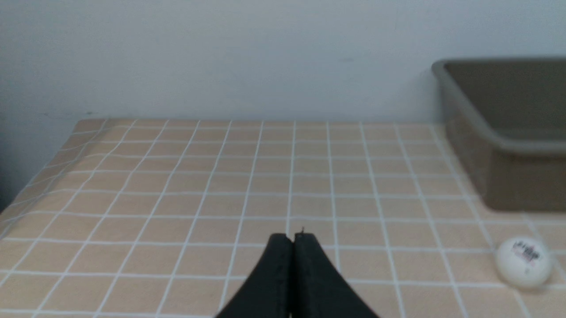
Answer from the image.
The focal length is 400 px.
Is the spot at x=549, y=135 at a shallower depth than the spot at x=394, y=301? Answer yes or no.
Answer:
no
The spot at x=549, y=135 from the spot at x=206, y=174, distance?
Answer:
around 44.3 centimetres
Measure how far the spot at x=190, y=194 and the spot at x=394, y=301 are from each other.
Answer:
around 21.8 centimetres
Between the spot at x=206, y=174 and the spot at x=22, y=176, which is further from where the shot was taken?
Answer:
the spot at x=22, y=176
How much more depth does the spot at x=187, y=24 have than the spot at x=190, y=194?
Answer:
around 9.7 centimetres
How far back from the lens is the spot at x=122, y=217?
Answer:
around 37.4 centimetres
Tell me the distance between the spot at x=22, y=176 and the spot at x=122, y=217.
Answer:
around 34.0 centimetres
